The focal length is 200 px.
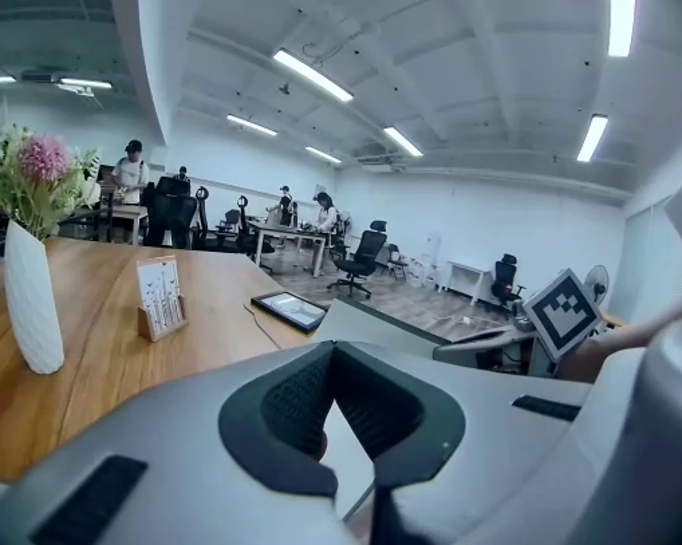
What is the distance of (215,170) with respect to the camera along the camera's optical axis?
14.050ft

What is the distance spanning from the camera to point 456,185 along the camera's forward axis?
4443 millimetres

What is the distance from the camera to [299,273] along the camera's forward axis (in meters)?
3.526

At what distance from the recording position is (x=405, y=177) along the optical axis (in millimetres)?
5267

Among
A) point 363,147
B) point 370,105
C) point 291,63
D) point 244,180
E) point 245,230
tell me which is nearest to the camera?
point 291,63

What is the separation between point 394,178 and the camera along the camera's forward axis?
545.8 cm

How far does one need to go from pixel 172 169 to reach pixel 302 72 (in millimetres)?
4100

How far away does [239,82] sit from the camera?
275.2 cm

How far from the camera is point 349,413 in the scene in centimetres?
9.8

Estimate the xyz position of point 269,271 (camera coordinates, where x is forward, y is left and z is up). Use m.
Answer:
(3.235, 1.172, 0.009)

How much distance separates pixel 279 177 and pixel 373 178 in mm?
2889

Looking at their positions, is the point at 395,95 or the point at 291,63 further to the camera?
the point at 395,95

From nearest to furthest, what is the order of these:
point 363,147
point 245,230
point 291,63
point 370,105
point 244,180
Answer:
1. point 291,63
2. point 245,230
3. point 370,105
4. point 244,180
5. point 363,147

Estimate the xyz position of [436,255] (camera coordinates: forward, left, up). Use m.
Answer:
(4.737, -2.342, 0.393)

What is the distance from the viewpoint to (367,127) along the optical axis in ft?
13.240

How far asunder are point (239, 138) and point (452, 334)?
635.8cm

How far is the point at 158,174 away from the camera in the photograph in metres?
3.470

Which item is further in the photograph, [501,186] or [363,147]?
[363,147]

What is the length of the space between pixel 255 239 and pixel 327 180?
167.44 inches

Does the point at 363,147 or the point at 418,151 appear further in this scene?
the point at 363,147

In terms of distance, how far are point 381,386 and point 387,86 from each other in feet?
14.356

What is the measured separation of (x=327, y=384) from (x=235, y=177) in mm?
5926

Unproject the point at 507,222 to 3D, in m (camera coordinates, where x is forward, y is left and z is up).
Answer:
(3.675, -3.665, 0.985)
